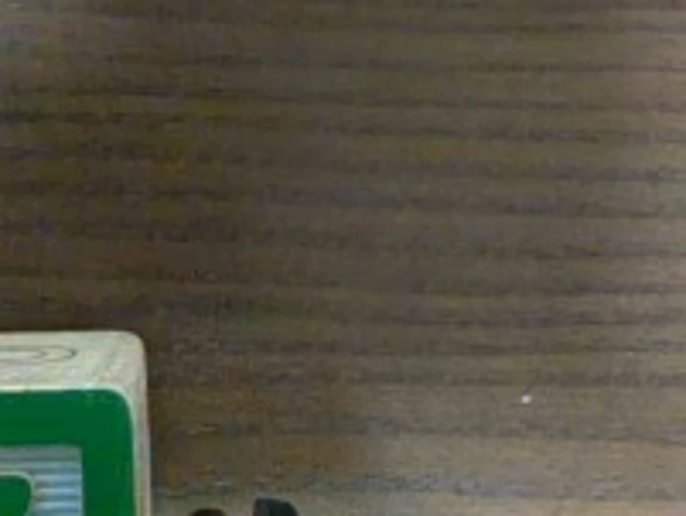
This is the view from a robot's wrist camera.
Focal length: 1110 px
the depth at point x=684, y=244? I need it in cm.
The depth is 12cm.
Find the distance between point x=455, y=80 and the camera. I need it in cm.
Somewhere near 12cm.
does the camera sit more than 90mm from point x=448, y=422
Yep
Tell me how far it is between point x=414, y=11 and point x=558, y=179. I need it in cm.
Approximately 2cm.
